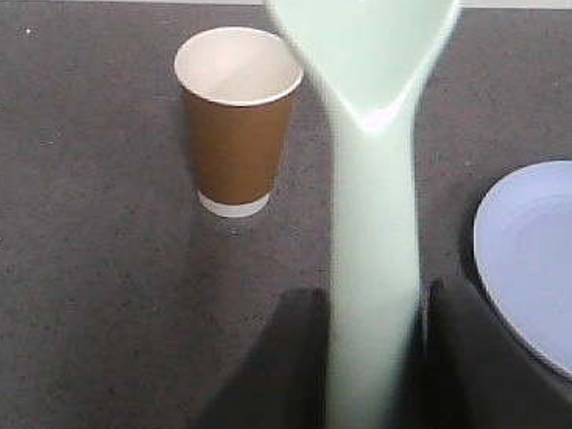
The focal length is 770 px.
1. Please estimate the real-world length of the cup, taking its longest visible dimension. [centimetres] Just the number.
14.2
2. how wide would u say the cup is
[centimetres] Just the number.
7.4
